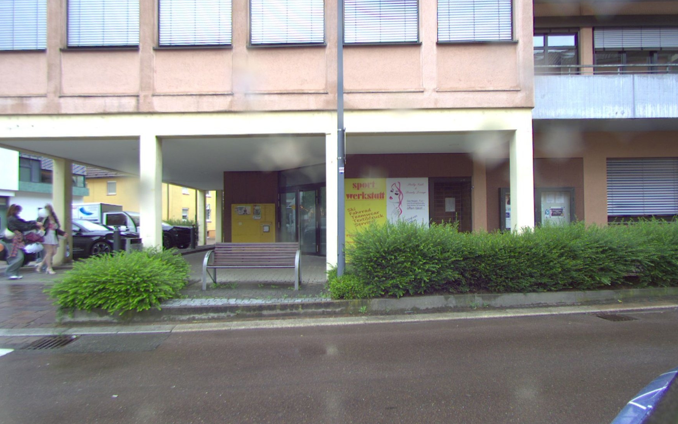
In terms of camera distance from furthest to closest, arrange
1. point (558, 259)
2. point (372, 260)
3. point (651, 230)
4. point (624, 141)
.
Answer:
point (624, 141)
point (651, 230)
point (558, 259)
point (372, 260)

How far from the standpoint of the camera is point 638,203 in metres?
10.9

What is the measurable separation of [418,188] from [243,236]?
669cm

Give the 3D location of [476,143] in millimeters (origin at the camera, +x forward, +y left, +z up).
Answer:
(9771, -3474, 1678)

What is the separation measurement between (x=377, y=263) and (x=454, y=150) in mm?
5689

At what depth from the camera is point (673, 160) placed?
35.5 ft

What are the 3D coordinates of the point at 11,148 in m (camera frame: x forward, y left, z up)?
(9.24, 7.98, 1.50)

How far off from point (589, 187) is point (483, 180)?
2892 millimetres

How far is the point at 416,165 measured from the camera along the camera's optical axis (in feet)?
35.2

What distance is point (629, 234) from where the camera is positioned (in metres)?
7.20

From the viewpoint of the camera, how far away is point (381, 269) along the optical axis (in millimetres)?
6321

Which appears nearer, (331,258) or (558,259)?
(558,259)

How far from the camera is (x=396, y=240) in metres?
6.41

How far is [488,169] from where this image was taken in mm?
10763

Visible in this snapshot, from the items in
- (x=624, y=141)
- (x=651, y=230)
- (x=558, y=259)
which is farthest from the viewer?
(x=624, y=141)

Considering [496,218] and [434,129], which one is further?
[496,218]

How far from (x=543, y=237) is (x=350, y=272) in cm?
355

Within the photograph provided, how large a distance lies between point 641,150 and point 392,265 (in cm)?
893

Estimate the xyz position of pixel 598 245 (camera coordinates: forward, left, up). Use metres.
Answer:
(7.04, -4.70, -0.59)

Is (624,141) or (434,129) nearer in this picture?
(434,129)

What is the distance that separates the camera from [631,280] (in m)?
7.55

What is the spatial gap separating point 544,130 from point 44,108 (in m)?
12.2

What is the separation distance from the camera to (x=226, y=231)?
13991 millimetres
